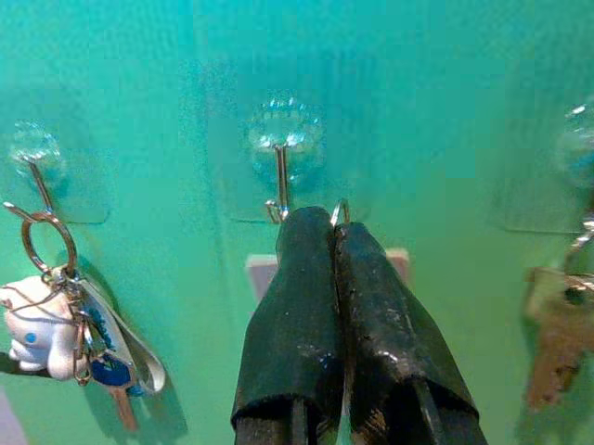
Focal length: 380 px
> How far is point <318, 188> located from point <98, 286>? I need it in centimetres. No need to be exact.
The distance is about 11 cm.
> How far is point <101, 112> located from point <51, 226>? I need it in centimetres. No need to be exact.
The distance is about 6 cm.
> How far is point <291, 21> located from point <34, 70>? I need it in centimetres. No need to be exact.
The distance is about 9 cm.
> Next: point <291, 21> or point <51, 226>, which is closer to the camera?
It looks like point <291, 21> is nearer.
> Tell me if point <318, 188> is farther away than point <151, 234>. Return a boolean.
false
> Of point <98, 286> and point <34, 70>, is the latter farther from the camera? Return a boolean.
false
